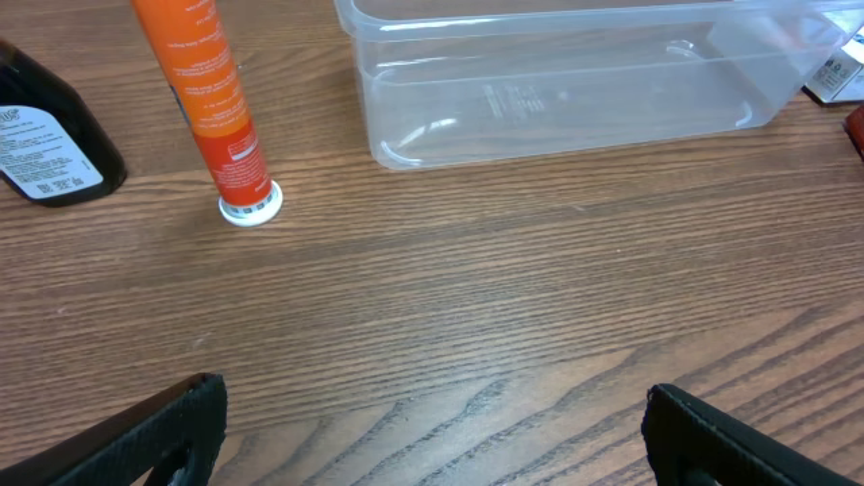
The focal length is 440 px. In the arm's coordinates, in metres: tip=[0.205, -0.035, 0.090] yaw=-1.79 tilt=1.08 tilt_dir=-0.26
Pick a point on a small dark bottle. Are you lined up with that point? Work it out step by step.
Small dark bottle: pixel (61, 161)
Spot straight below the gripper: (414, 471)
Error right in the image ≈ -0.186 m
Error up in the image ≈ 0.136 m
Image right, in the arm's axes = (cos(yaw), sin(yaw)) = (cos(-1.79), sin(-1.79)) = (-0.217, -0.976)
Image up, in the arm's axes = (-sin(yaw), cos(yaw)) = (0.976, -0.217)
Move = error right × image right + error up × image up = -0.186 × (-0.217, -0.976) + 0.136 × (0.976, -0.217) = (0.173, 0.152) m
New position = tip + move = (0.205, -0.035) + (0.173, 0.152) = (0.378, 0.117) m
Length of the move = √(0.173² + 0.152²) = 0.230 m
Lined up (within 0.02 m)? 0.230 ≥ 0.02, so no
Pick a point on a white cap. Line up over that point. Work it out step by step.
White cap: pixel (253, 215)
Spot straight below the gripper: (414, 471)
Error right in the image ≈ -0.091 m
Error up in the image ≈ 0.122 m
Image right, in the arm's axes = (cos(yaw), sin(yaw)) = (cos(-1.79), sin(-1.79)) = (-0.217, -0.976)
Image up, in the arm's axes = (-sin(yaw), cos(yaw)) = (0.976, -0.217)
Move = error right × image right + error up × image up = -0.091 × (-0.217, -0.976) + 0.122 × (0.976, -0.217) = (0.139, 0.062) m
New position = tip + move = (0.205, -0.035) + (0.139, 0.062) = (0.344, 0.027) m
Length of the move = √(0.139² + 0.062²) = 0.152 m
Lined up before moving (within 0.02 m)? 0.152 ≥ 0.02, so no
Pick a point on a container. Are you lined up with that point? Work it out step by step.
Container: pixel (500, 78)
Spot straight below the gripper: (414, 471)
Error right in the image ≈ 0.037 m
Error up in the image ≈ 0.170 m
Image right, in the arm's axes = (cos(yaw), sin(yaw)) = (cos(-1.79), sin(-1.79)) = (-0.217, -0.976)
Image up, in the arm's axes = (-sin(yaw), cos(yaw)) = (0.976, -0.217)
Move = error right × image right + error up × image up = 0.037 × (-0.217, -0.976) + 0.170 × (0.976, -0.217) = (0.158, -0.073) m
New position = tip + move = (0.205, -0.035) + (0.158, -0.073) = (0.363, -0.108) m
Length of the move = √(0.158² + (-0.073)²) = 0.174 m
Lined up (within 0.02 m)? 0.174 ≥ 0.02, so no
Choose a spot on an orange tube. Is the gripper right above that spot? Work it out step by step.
Orange tube: pixel (181, 22)
Spot straight below the gripper: (414, 471)
Error right in the image ≈ -0.090 m
Error up in the image ≈ 0.127 m
Image right, in the arm's axes = (cos(yaw), sin(yaw)) = (cos(-1.79), sin(-1.79)) = (-0.217, -0.976)
Image up, in the arm's axes = (-sin(yaw), cos(yaw)) = (0.976, -0.217)
Move = error right × image right + error up × image up = -0.090 × (-0.217, -0.976) + 0.127 × (0.976, -0.217) = (0.143, 0.060) m
New position = tip + move = (0.205, -0.035) + (0.143, 0.060) = (0.348, 0.025) m
Length of the move = √(0.143² + 0.060²) = 0.155 m
Lined up (within 0.02 m)? 0.155 ≥ 0.02, so no
